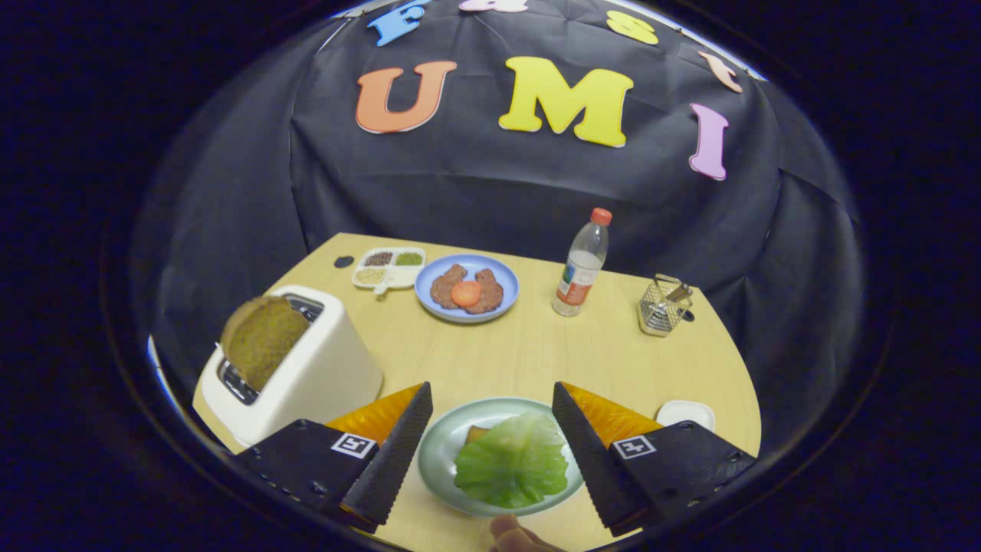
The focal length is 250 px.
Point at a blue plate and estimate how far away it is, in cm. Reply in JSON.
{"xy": [475, 263], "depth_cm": 56.2}
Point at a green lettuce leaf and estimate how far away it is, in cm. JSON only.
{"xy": [523, 461], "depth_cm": 20.3}
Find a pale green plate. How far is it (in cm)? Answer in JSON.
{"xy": [485, 412], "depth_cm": 27.1}
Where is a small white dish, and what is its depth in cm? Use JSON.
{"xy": [679, 411], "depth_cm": 26.2}
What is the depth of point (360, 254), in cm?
58.6
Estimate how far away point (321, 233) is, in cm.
70.8
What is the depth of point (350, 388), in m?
0.209
